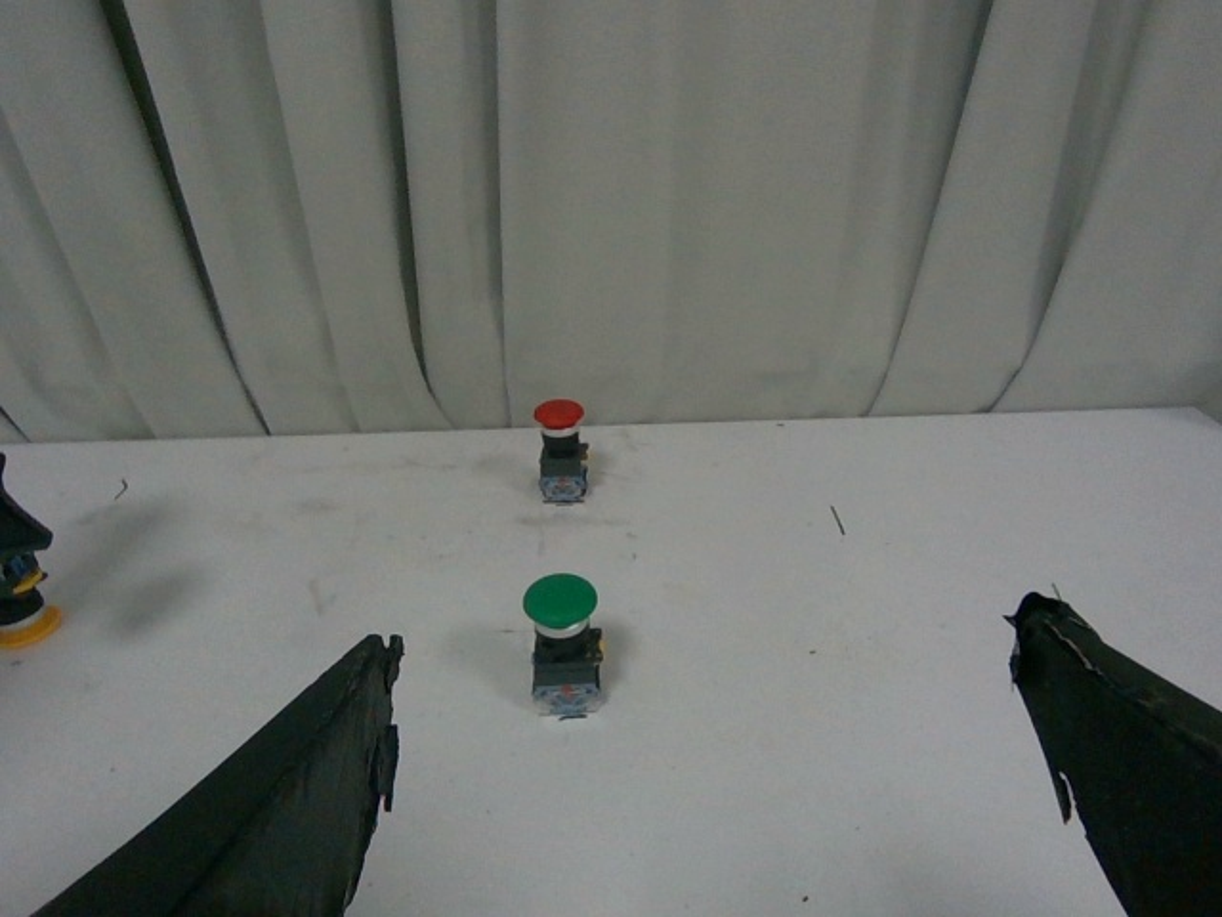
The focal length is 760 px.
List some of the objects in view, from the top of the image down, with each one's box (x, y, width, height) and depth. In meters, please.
gray curtain: [0, 0, 1222, 441], 0.585 m
red push button: [533, 399, 51, 31], 0.577 m
green push button: [523, 573, 75, 57], 0.390 m

